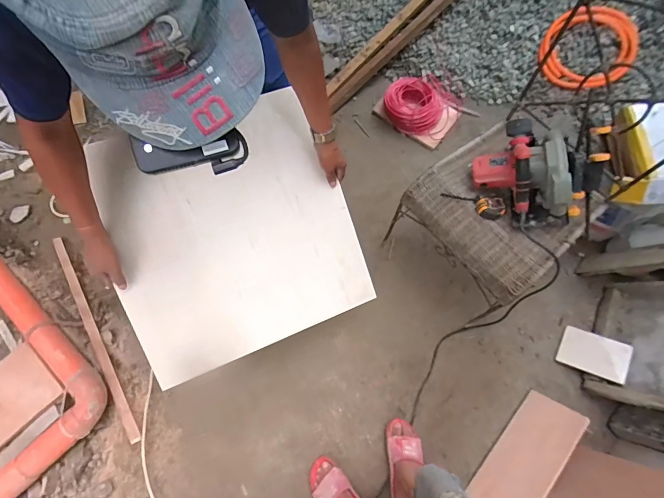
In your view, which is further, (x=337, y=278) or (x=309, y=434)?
(x=309, y=434)

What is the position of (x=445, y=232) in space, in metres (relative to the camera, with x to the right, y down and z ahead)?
(0.330, -0.048, 1.147)

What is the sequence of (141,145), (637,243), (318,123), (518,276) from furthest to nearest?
1. (637,243)
2. (518,276)
3. (318,123)
4. (141,145)

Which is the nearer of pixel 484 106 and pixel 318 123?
pixel 318 123

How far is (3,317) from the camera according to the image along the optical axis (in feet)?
4.410

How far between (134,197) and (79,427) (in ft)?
2.422

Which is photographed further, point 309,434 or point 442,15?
point 442,15

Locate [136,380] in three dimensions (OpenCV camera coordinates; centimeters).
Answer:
(-65.3, 43.9, 130.3)

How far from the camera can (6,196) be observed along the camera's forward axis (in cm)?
153.7

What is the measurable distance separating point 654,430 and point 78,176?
168.6 cm

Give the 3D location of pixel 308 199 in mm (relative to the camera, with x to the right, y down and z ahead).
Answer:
(-62, -131, 1029)

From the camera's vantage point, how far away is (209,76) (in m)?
0.355

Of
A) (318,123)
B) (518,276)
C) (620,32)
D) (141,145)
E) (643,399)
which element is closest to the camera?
(141,145)

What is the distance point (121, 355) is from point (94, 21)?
4.217 feet

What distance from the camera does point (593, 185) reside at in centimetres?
103.7

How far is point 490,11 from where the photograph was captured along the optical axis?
6.613 feet

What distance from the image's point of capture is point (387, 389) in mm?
1350

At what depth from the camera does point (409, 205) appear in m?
1.209

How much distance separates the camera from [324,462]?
4.029 ft

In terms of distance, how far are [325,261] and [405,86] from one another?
41.03 inches

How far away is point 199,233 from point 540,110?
1777 millimetres

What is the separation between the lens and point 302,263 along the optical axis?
1071 millimetres

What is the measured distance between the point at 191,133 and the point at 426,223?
92.5cm
